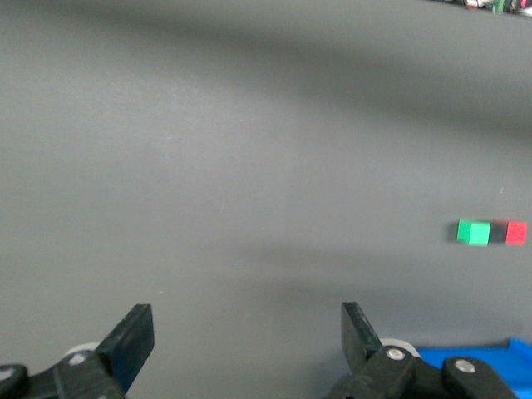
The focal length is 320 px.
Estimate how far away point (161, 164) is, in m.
0.542
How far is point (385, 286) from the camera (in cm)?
59.6
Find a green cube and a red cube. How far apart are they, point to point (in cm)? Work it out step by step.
Green cube: at (474, 232), depth: about 58.0 cm
Red cube: at (516, 233), depth: about 59.0 cm
Difference across the image: about 8.5 cm
Depth difference = 59.0 - 58.0 = 1.0 cm
Total distance = sqrt(difference across the image^2 + depth difference^2) = sqrt(8.5^2 + 1.0^2) = 8.6 cm
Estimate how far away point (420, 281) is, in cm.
60.1
